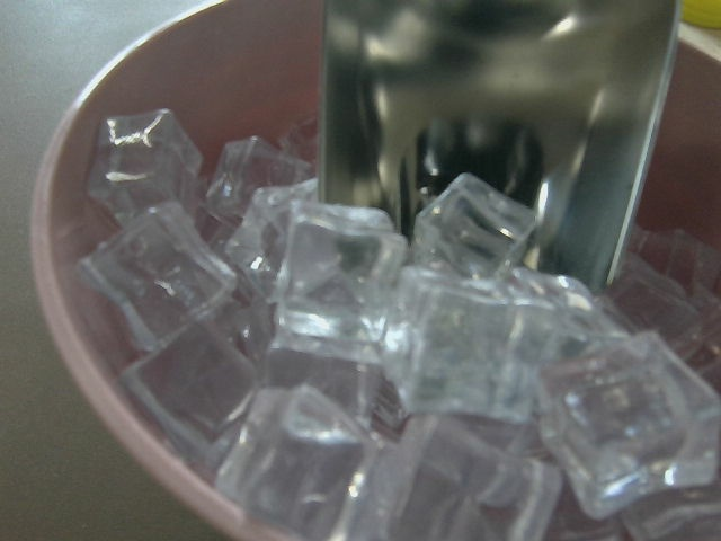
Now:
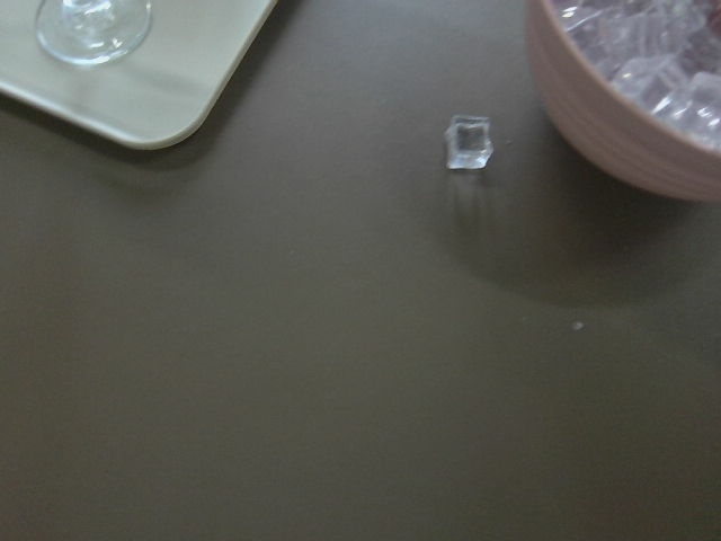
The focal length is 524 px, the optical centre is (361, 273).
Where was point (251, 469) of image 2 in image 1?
out of view
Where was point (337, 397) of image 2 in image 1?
out of view
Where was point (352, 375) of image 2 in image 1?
out of view
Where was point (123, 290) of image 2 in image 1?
out of view
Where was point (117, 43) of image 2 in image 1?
out of view
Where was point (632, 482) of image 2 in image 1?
out of view
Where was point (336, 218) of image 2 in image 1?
out of view
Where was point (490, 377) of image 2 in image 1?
out of view
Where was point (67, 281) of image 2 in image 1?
out of view
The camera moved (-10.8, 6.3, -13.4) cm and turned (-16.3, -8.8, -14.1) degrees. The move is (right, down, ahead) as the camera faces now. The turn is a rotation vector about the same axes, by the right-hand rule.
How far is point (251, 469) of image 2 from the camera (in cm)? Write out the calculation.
Same point in image 1: out of view, so can't triangulate
Depth ≈ 25.3 cm
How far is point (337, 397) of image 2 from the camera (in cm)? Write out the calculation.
Same point in image 1: out of view, so can't triangulate
Depth ≈ 26.8 cm
